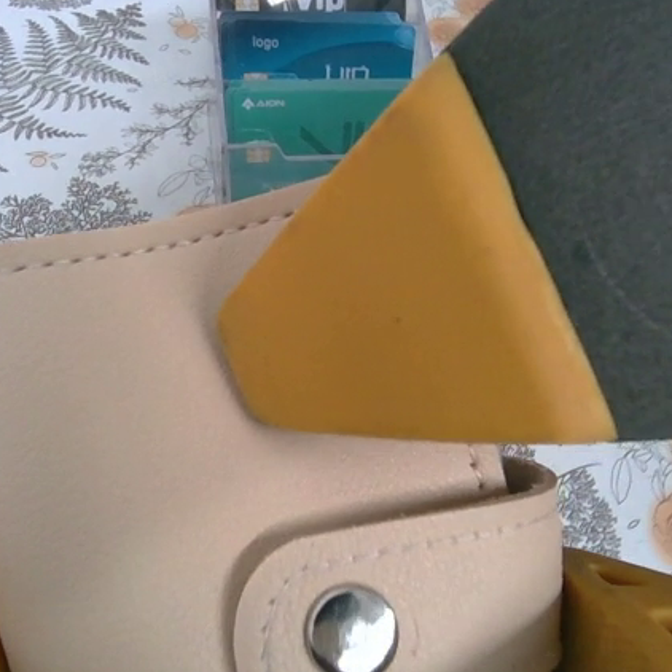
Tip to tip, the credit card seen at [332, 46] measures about 9.0 cm.
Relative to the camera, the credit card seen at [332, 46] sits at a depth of 28.7 cm.
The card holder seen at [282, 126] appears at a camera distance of 28.1 cm.
